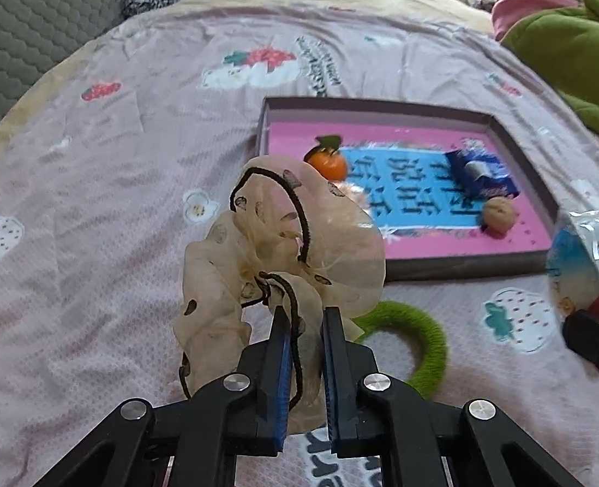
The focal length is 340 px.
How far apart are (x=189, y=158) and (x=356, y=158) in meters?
0.171

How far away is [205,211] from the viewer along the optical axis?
0.278 meters

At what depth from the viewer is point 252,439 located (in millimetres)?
68

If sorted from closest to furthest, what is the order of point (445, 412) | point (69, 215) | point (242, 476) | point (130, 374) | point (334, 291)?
1. point (445, 412)
2. point (334, 291)
3. point (242, 476)
4. point (130, 374)
5. point (69, 215)

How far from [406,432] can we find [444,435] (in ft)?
0.038

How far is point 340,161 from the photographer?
29.3 centimetres

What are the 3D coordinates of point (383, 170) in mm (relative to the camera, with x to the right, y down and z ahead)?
(84, -73, 326)

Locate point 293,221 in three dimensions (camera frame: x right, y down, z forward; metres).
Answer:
(-0.002, -0.008, 0.123)

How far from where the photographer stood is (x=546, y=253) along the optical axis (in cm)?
23.5

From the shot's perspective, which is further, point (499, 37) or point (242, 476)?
point (499, 37)

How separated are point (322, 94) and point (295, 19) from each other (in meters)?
0.367

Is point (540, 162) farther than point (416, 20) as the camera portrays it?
No

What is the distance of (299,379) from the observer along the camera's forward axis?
0.362 ft

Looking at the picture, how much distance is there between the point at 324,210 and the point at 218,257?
0.045 meters

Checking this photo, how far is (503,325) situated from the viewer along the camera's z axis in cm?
21.7

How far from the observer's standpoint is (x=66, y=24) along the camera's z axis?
59.2 centimetres

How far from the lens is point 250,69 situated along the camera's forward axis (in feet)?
1.502

